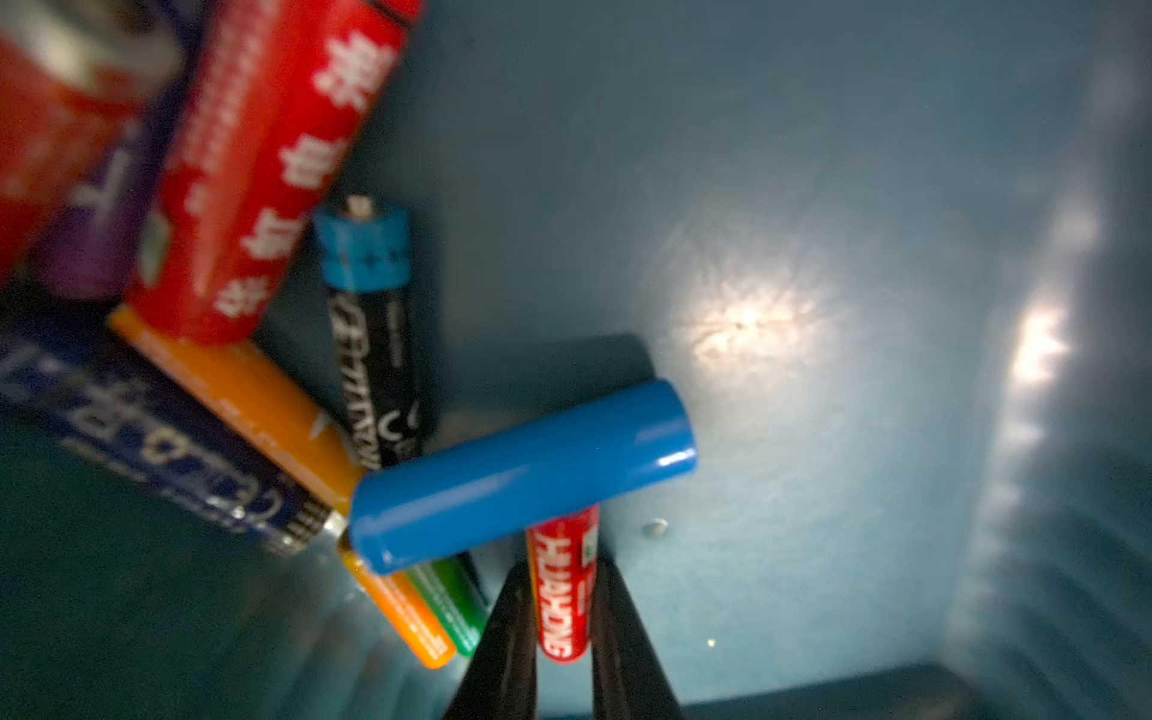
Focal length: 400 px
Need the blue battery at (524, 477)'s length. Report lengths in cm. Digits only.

5.0

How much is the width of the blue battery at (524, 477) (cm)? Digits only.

1.3

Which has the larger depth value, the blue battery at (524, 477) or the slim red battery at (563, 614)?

slim red battery

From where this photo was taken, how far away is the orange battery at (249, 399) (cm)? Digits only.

6.1

